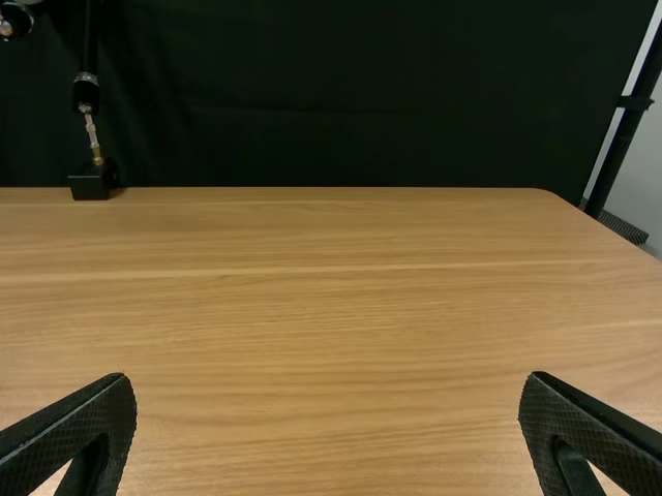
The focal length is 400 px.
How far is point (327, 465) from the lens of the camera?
24.0 centimetres

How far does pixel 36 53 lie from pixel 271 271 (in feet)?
1.649

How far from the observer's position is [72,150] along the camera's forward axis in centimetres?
65.1

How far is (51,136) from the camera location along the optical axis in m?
0.636

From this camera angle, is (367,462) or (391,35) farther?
(391,35)

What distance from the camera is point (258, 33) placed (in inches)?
23.85

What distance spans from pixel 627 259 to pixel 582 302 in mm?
137

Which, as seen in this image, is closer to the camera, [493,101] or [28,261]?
[28,261]

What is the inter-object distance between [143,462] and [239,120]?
554mm

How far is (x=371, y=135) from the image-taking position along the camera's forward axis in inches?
27.81

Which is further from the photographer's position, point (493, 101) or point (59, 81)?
point (493, 101)

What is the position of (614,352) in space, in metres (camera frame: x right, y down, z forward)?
(0.246, 0.088, 0.337)

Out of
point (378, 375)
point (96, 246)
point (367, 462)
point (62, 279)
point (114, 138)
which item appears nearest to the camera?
point (367, 462)

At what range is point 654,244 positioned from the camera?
147.5 centimetres

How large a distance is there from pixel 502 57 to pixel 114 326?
69.1cm

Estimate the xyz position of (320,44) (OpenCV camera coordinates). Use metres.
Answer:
(-0.007, -0.320, 0.623)

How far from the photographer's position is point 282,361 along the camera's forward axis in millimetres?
311

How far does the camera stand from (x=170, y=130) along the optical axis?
666mm

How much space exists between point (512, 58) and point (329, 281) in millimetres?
534

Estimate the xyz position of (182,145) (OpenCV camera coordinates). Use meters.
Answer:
(-0.241, -0.178, 0.681)

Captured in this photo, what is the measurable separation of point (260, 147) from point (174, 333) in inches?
17.35

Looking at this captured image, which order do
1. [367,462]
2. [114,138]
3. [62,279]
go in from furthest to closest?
[114,138] > [62,279] > [367,462]

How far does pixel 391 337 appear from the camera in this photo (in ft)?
1.118
